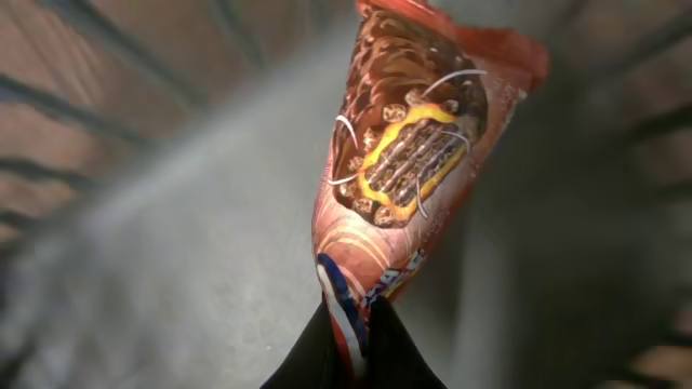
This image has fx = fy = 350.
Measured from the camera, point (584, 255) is 19.4 cm away.
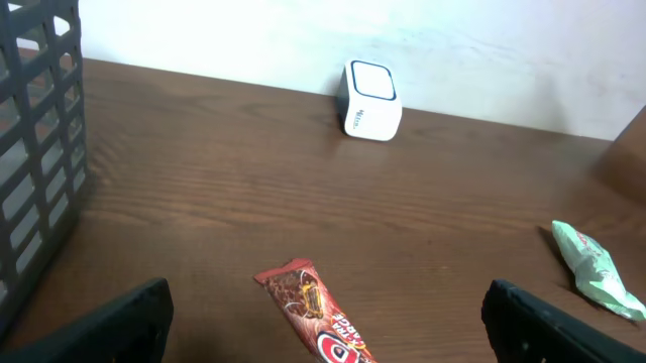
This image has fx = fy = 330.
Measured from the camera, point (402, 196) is 42.8 cm away.
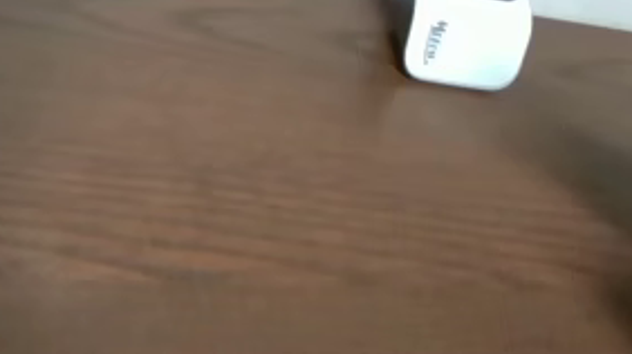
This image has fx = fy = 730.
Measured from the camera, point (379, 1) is 61.3 cm away.
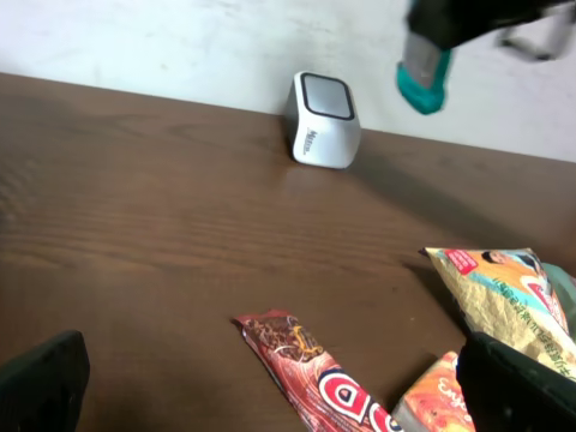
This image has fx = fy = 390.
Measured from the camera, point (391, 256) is 41.5 cm away.
